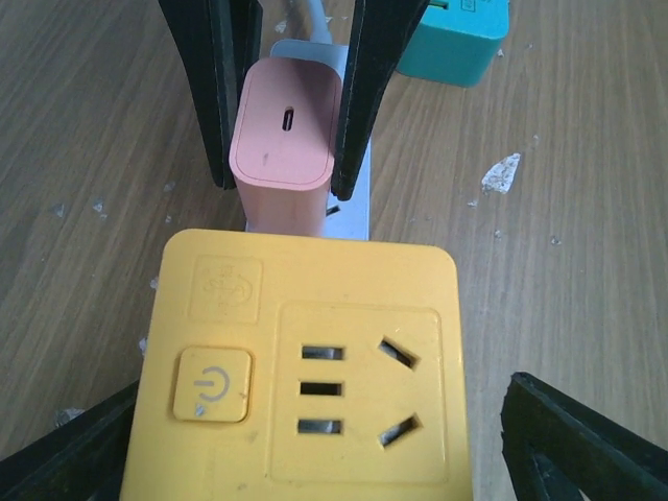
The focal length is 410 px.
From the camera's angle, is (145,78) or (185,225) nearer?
(185,225)

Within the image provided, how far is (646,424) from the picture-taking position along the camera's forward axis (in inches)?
6.52

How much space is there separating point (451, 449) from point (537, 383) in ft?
0.077

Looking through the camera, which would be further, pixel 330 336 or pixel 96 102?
pixel 96 102

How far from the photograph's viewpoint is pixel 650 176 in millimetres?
209

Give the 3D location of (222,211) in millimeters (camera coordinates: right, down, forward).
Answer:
(-47, -19, 174)

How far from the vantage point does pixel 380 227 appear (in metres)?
0.180

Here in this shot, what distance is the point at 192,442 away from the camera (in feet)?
0.221

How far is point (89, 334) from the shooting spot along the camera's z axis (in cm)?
15.2

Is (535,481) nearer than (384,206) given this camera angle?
Yes

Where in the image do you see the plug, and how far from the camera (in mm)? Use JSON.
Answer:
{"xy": [284, 146], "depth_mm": 108}

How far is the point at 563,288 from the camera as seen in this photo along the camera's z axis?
181mm

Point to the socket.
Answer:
(357,198)

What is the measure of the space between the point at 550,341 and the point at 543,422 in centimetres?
11.1

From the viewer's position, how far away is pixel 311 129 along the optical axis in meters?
0.111

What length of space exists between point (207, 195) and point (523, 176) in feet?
0.490

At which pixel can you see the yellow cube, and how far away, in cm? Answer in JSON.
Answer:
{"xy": [313, 365], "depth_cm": 7.4}

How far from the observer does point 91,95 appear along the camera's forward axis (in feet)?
0.608

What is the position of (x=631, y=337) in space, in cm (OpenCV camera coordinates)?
(13.1, 3.6, 17.7)
